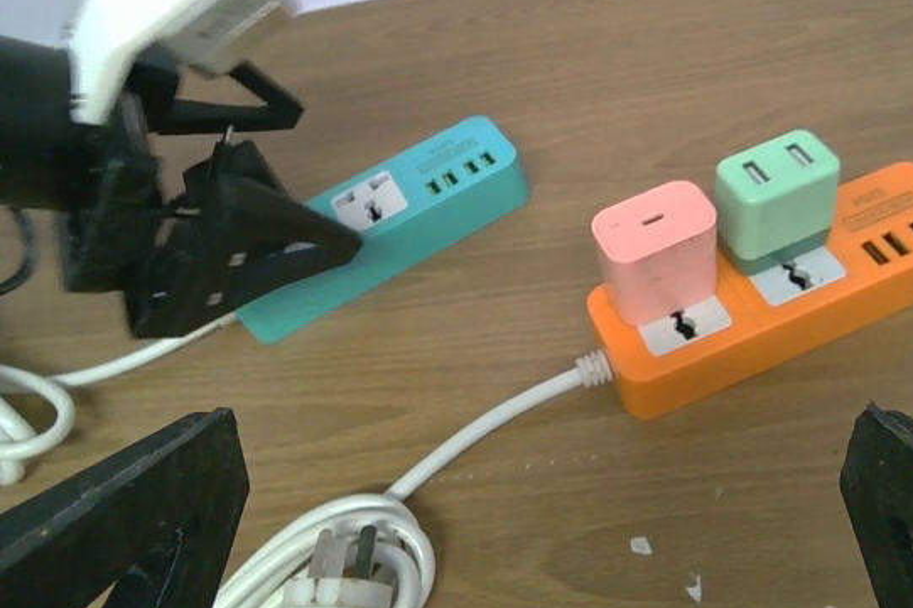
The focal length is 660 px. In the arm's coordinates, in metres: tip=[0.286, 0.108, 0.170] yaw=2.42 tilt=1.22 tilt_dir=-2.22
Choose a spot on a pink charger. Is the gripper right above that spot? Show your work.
Pink charger: pixel (659, 235)
Going straight down, the gripper lands: below the image
Gap right in the image ~ 0.023 m
Gap up in the image ~ 0.113 m
Image right, in the arm's axes = (cos(yaw), sin(yaw)) = (cos(2.42), sin(2.42)) = (-0.751, 0.661)
Image up, in the arm's axes = (-sin(yaw), cos(yaw)) = (-0.661, -0.751)
Move = gap right * image right + gap up * image up = 0.023 * (-0.751, 0.661) + 0.113 * (-0.661, -0.751) = (-0.092, -0.070) m
New position = tip + move = (0.286, 0.108) + (-0.092, -0.070) = (0.194, 0.038) m
Length of the move = sqrt((-0.092)**2 + (-0.070)**2) = 0.116 m
Lined up (within 0.02 m)? 0.116 >= 0.02, so no
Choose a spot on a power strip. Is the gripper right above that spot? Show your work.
Power strip: pixel (451, 184)
Going straight down, the gripper lands: below the image
Gap right in the image ~ -0.073 m
Gap up in the image ~ 0.201 m
Image right, in the arm's axes = (cos(yaw), sin(yaw)) = (cos(2.42), sin(2.42)) = (-0.751, 0.661)
Image up, in the arm's axes = (-sin(yaw), cos(yaw)) = (-0.661, -0.751)
Move = gap right * image right + gap up * image up = -0.073 * (-0.751, 0.661) + 0.201 * (-0.661, -0.751) = (-0.078, -0.199) m
New position = tip + move = (0.286, 0.108) + (-0.078, -0.199) = (0.208, -0.091) m
Length of the move = sqrt((-0.078)**2 + (-0.199)**2) = 0.214 m
Lined up (within 0.02 m)? 0.214 >= 0.02, so no
